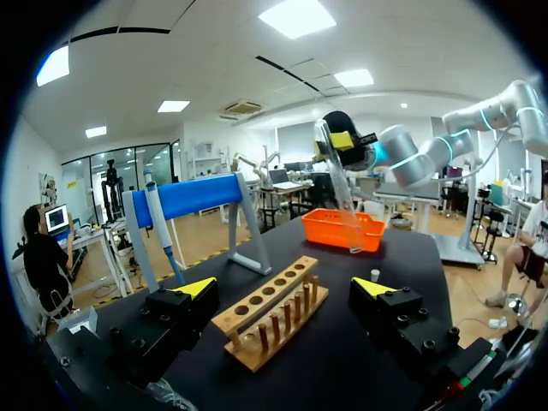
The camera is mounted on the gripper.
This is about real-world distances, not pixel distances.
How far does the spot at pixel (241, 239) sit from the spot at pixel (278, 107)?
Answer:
3.43 m.
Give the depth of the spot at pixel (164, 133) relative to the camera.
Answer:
4.38 m.
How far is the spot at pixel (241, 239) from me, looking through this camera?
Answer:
2.72 m.
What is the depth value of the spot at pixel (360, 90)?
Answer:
2.83 m.
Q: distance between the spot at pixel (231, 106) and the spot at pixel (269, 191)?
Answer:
2.66 m.
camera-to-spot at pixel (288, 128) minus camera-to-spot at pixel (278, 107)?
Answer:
1.64 m.
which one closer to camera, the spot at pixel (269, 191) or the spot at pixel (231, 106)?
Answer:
The spot at pixel (269, 191).
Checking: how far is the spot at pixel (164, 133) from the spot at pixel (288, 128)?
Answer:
4.10 m.
